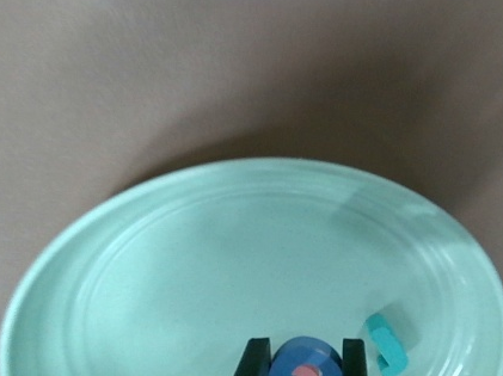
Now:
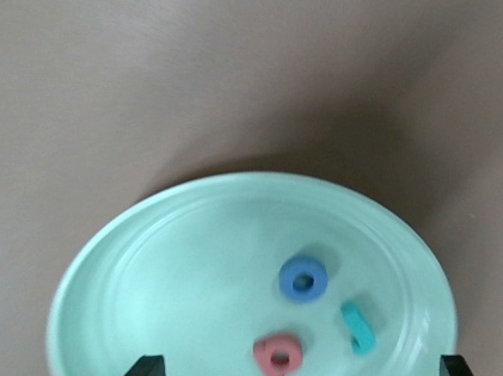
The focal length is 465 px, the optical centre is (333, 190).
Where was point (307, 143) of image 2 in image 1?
[327, 119]
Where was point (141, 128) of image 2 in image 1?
[112, 100]
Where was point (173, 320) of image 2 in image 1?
[162, 339]
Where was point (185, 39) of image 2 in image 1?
out of view
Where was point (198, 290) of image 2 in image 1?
[192, 303]
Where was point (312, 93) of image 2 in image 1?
[334, 53]
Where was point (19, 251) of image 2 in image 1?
out of view
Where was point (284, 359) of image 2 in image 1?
out of view
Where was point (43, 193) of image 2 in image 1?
out of view
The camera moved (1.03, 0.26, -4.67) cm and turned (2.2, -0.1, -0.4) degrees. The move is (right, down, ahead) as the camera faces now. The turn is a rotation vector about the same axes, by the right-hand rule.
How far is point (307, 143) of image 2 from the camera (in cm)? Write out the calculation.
Match in image 1: (327, 119)
Lens distortion: small
Corrected for the turn = (327, 119) rotated by (-2.2, 0.1, 0.4) degrees = (328, 137)
Disparity in x = 328 − 307 = 21 px
Pixels from centre = 328 − 333 = -5 px
Depth = (focal length × move right − pixels from centre × move ahead) / disparity = (465 × 1.03 − (-5) × (-4.67)) / 21 = (478.95 − 23.35) / 21 = 455.6 / 21 = 21.7 cm
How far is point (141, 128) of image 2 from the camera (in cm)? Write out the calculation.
Match in image 1: (112, 100)
Lens distortion: small
Corrected for the turn = (112, 100) rotated by (-2.2, 0.1, 0.4) degrees = (115, 117)
Disparity in x = 115 − 141 = -26 px
Pixels from centre = 115 − 333 = -218 px
Depth = (focal length × move right − pixels from centre × move ahead) / disparity = (465 × 1.03 − (-218) × (-4.67)) / (-26) = (478.95 − 1018.06) / (-26) = -539.11 / (-26) = 20.7 cm
